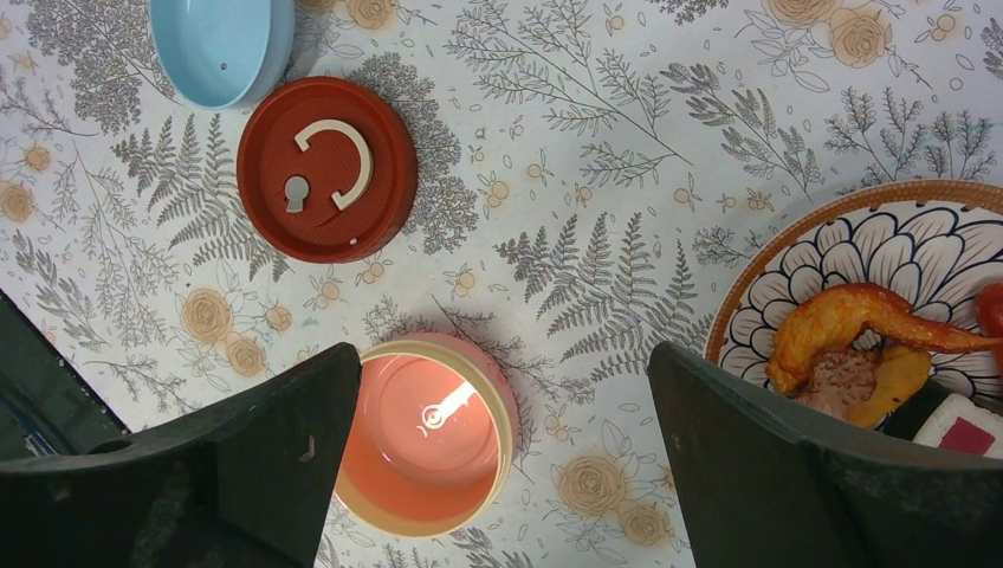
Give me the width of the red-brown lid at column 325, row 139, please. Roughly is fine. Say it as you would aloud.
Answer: twelve centimetres
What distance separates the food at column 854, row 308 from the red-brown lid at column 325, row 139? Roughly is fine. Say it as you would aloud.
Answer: thirty-one centimetres
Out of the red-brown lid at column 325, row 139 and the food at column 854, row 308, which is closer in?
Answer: the food
